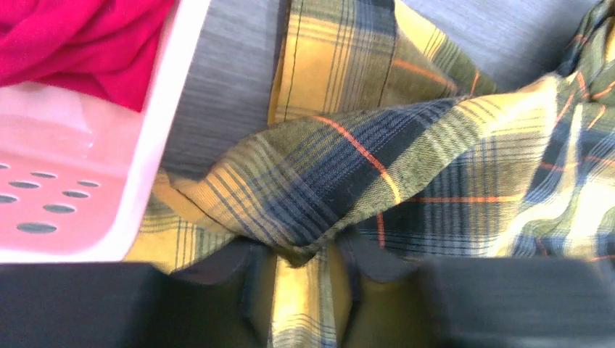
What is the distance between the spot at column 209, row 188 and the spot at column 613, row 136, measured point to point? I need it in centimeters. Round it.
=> roughly 31 centimeters
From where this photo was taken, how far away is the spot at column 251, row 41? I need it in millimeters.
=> roughly 160 millimeters
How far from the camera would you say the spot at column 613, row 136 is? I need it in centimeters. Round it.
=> roughly 25 centimeters
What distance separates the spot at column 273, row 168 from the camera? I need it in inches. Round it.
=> roughly 4 inches
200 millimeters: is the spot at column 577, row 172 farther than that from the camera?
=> yes
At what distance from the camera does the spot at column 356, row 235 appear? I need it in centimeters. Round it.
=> roughly 10 centimeters
